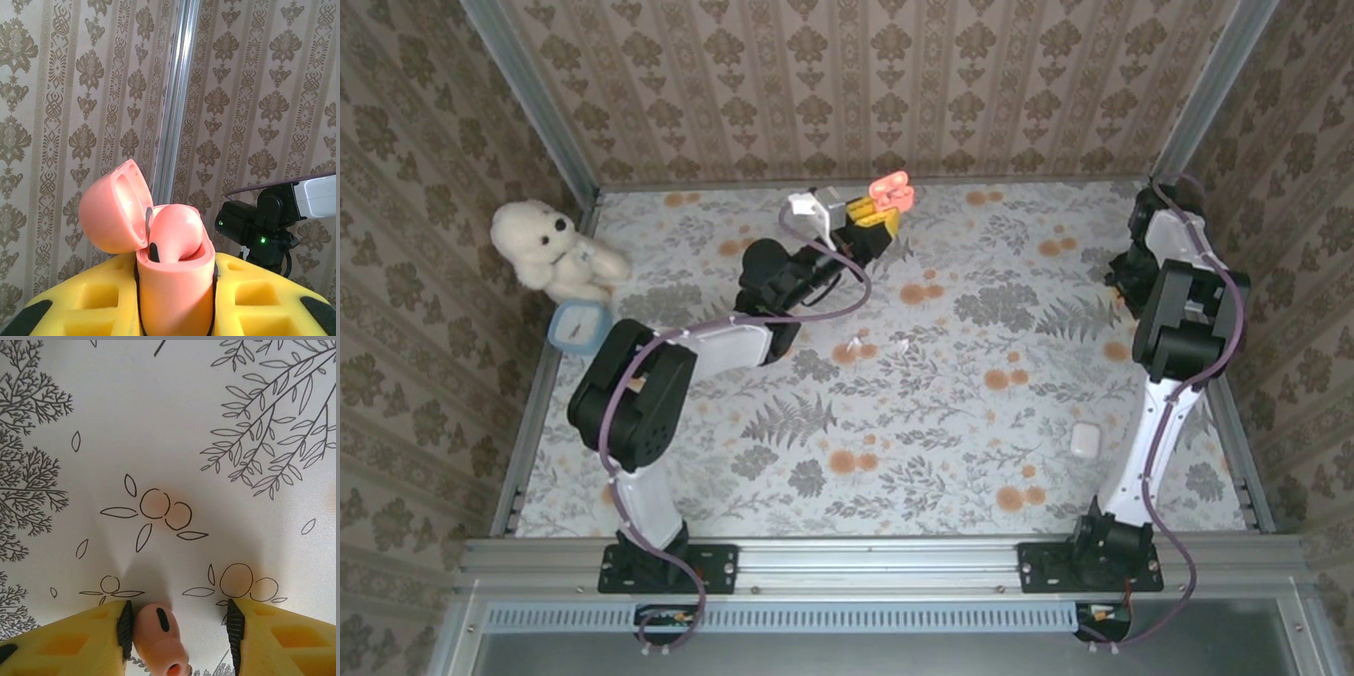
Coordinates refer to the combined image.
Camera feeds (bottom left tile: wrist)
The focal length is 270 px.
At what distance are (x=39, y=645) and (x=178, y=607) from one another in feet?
0.145

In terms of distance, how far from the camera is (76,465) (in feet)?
0.264

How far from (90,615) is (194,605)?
0.112 feet

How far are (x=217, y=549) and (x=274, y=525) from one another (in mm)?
19

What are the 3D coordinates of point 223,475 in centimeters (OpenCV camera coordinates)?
(1.6, -1.0, 8.0)

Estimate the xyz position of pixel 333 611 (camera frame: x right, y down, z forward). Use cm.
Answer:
(5.7, 3.5, 9.1)

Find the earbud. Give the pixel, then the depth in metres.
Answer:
(158,634), 0.085 metres

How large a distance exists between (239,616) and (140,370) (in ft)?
0.243

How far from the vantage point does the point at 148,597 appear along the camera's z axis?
0.092 m

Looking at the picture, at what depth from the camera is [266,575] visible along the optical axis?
0.290 ft

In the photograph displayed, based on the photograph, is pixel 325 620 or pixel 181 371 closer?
pixel 181 371

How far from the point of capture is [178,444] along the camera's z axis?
7.8 cm

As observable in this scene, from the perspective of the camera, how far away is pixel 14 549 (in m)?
0.089

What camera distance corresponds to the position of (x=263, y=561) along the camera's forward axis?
0.285ft

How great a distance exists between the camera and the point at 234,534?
3.34 inches

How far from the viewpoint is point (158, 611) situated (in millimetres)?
90
